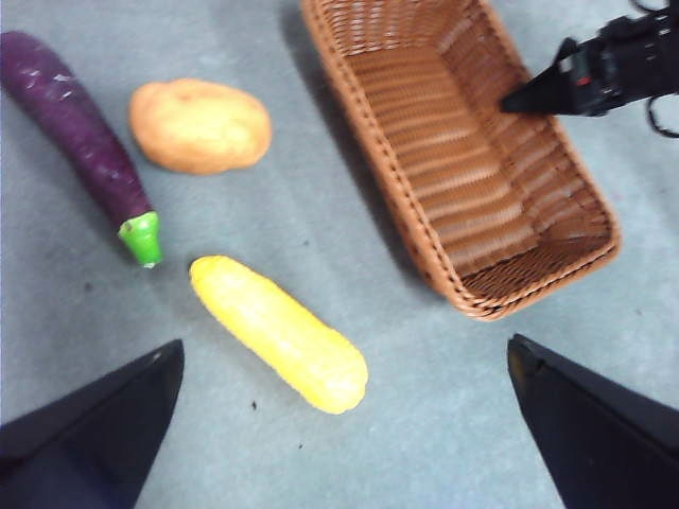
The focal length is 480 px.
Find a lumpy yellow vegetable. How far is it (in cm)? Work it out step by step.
Pixel: (310, 354)
Edge pixels: (202, 258), (361, 400)
Size in pixels = sqrt((361 - 202)**2 + (400 - 258)**2) = 213 px
Actual size ~ 13.3 cm
Depth = focal length * actual size / size in pixels = 480 * 13.3 / 213 = 30.0 cm
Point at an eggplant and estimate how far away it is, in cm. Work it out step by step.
Pixel: (36, 79)
Edge pixels: (68, 157), (108, 126)
Size in pixels = sqrt((108 - 68)**2 + (157 - 126)**2) = 51 px
Actual size ~ 3.0 cm
Depth = focal length * actual size / size in pixels = 480 * 3.0 / 51 = 28.2 cm
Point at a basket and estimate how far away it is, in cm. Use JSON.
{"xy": [499, 209], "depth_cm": 45.2}
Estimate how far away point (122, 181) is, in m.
0.295
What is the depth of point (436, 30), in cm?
48.9
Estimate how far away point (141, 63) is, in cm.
36.7
